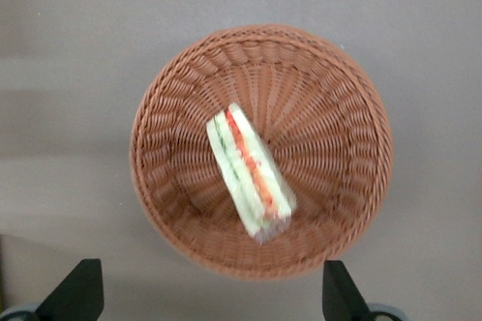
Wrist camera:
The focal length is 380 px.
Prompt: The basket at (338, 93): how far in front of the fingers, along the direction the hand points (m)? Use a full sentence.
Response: For the fingertips to be even with the basket at (338, 93), the arm must advance 0.285 meters.

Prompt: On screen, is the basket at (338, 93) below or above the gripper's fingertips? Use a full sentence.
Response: The basket at (338, 93) appears above the gripper's fingertips in the photo.

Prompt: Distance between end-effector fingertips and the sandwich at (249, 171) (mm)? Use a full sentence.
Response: The distance from the fingertips to the sandwich at (249, 171) is 223 millimeters.

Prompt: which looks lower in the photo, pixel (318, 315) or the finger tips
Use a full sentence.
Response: Pixel (318, 315) is lower in the photo.

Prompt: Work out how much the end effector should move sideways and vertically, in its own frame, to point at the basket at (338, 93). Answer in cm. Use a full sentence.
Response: To center the basket at (338, 93) on the tool axis, the gripper moves 12.3 centimeters to the right and 6.6 centimeters up.

